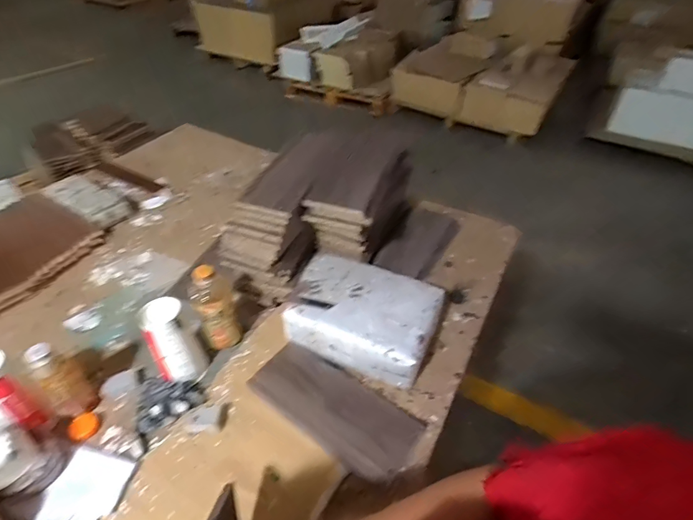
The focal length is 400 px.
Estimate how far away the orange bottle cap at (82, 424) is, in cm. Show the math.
Edge pixels: (67, 427), (100, 427)
Physical span ≈ 5.5 cm
Span in the image = 100 - 67 = 33 px
Distance from the camera = focal length * physical span / span in the image = 400 * 5.5 / 33 = 66.7 cm
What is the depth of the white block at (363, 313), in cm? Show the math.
Edge pixels: (292, 291), (431, 341)
Physical span ≈ 29.1 cm
Span in the image = sqrt((431 - 292)^2 + (341 - 291)^2) = 148 px
Distance from the camera = focal length * physical span / span in the image = 400 * 29.1 / 148 = 78.6 cm
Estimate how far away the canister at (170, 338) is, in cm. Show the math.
Edge pixels: (158, 297), (197, 381)
Physical span ≈ 16.4 cm
Span in the image = sqrt((197 - 158)^2 + (381 - 297)^2) = 93 px
Distance from the camera = focal length * physical span / span in the image = 400 * 16.4 / 93 = 70.5 cm
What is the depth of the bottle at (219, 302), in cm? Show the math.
Edge pixels: (197, 266), (234, 346)
Physical span ≈ 16.6 cm
Span in the image = sqrt((234 - 197)^2 + (346 - 266)^2) = 88 px
Distance from the camera = focal length * physical span / span in the image = 400 * 16.6 / 88 = 75.5 cm
